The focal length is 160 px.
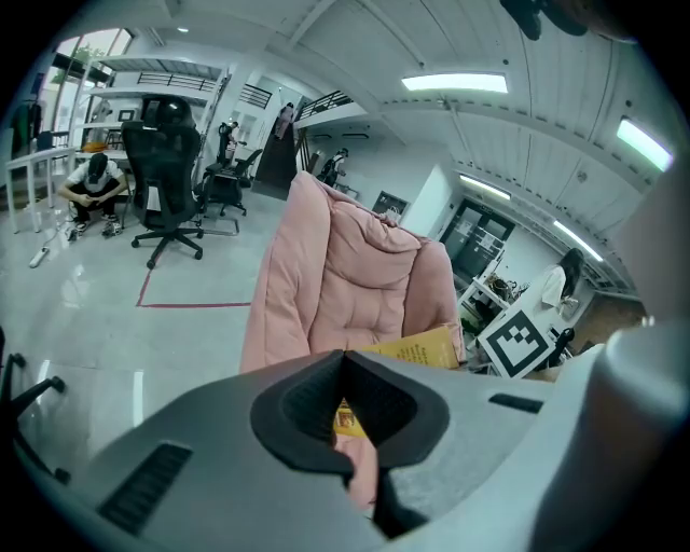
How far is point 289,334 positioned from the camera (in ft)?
0.851

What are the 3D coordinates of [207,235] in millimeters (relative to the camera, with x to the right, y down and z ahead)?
(-1387, -382, 1360)

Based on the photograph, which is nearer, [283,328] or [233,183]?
[283,328]

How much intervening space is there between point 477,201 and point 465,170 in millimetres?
1434

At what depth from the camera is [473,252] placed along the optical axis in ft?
13.447

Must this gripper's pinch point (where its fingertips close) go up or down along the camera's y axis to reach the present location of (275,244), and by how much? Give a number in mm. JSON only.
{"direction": "up", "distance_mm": 106}

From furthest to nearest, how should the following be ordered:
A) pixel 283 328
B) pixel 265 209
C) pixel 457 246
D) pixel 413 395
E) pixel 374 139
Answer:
1. pixel 457 246
2. pixel 374 139
3. pixel 265 209
4. pixel 283 328
5. pixel 413 395

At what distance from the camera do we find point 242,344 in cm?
75.8

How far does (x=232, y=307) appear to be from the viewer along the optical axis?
910 mm

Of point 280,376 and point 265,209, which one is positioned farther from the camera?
point 265,209

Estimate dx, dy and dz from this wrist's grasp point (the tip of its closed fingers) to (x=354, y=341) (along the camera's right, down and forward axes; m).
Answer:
(0.027, 0.163, 0.378)

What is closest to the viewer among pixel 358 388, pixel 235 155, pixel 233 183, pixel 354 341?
pixel 358 388

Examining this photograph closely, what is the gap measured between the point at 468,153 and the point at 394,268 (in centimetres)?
394.2

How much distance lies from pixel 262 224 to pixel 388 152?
357.5cm

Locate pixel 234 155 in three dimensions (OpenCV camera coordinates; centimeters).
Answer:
(-269.0, -291.1, 306.1)

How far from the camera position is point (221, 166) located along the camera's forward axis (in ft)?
3.194

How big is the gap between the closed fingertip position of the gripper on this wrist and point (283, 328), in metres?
0.183

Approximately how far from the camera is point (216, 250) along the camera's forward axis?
4.128 feet

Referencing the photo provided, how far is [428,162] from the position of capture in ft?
9.579

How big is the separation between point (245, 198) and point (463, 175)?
179.02 inches

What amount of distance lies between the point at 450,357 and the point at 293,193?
41.9cm

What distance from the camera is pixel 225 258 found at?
4.106 feet

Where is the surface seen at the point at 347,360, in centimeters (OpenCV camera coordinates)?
(0.3, 5.8, 9.8)

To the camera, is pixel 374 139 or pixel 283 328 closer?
pixel 283 328

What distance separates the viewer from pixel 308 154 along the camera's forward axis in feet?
14.706

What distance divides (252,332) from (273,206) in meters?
3.157

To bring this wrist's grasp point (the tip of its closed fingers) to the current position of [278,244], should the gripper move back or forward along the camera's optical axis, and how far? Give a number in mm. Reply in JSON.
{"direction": "forward", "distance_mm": 177}
